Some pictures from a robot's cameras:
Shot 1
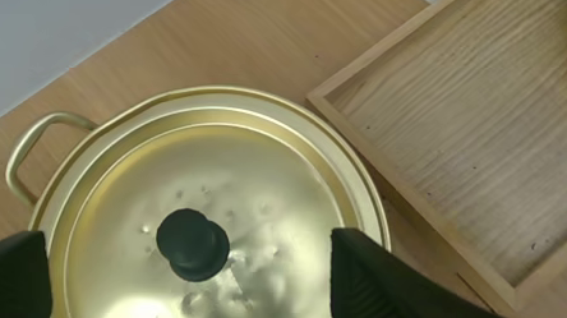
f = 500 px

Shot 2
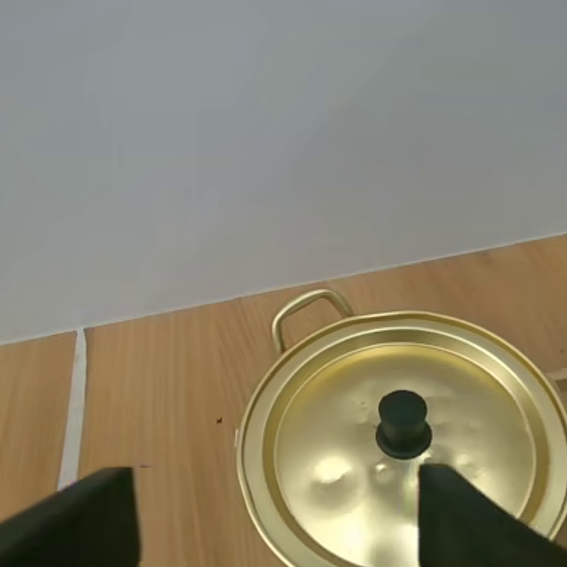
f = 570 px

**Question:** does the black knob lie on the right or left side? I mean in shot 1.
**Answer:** left

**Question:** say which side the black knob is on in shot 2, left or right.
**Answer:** right

